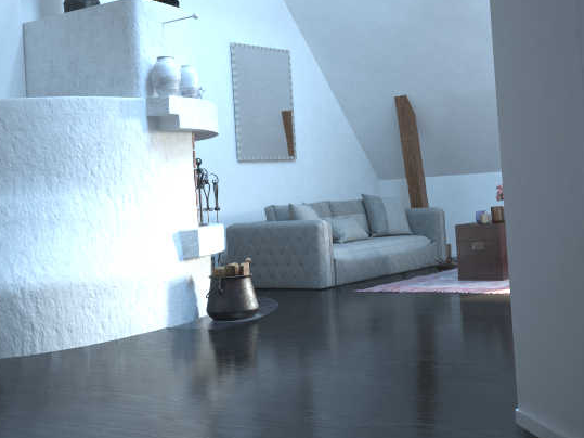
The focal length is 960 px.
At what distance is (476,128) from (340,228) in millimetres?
2128

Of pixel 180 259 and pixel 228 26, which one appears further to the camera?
pixel 228 26

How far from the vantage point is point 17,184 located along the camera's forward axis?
615 cm

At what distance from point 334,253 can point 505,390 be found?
15.9ft

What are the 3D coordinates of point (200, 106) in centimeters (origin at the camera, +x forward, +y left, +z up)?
(701, 67, 82)

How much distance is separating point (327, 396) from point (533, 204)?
4.57 feet

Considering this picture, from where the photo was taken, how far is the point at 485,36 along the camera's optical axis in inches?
377

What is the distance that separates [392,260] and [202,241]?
10.0 feet

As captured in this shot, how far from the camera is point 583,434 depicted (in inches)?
115

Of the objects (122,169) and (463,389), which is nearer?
(463,389)

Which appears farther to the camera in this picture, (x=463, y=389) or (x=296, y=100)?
(x=296, y=100)

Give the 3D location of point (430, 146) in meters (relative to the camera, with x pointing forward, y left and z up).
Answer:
(11.01, -1.59, 0.83)

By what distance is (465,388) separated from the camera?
13.4ft

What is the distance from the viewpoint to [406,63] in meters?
10.3

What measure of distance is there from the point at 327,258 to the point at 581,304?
574cm

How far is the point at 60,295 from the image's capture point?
5.91 meters

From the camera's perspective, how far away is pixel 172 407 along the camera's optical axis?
409 cm

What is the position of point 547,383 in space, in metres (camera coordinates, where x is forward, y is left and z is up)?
(3.16, -0.83, -0.53)

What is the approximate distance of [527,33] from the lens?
3097 millimetres

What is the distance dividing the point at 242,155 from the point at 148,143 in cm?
301

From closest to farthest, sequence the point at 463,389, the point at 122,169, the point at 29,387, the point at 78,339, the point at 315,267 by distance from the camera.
1. the point at 463,389
2. the point at 29,387
3. the point at 78,339
4. the point at 122,169
5. the point at 315,267

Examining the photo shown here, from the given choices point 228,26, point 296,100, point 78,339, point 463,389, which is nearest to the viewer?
point 463,389

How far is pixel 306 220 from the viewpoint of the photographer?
28.3ft
